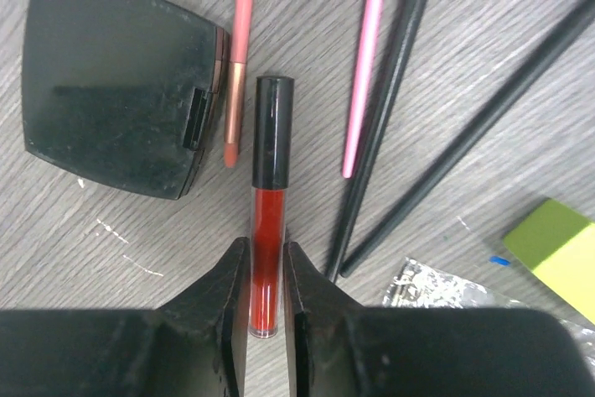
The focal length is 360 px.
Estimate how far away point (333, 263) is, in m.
0.15
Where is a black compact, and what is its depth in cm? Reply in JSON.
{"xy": [123, 63], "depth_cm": 11.9}
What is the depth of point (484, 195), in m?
0.14
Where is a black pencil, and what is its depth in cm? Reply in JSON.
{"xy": [563, 35], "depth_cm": 11.7}
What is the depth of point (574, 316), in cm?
15.0
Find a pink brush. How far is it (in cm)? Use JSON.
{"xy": [360, 96], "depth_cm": 12.9}
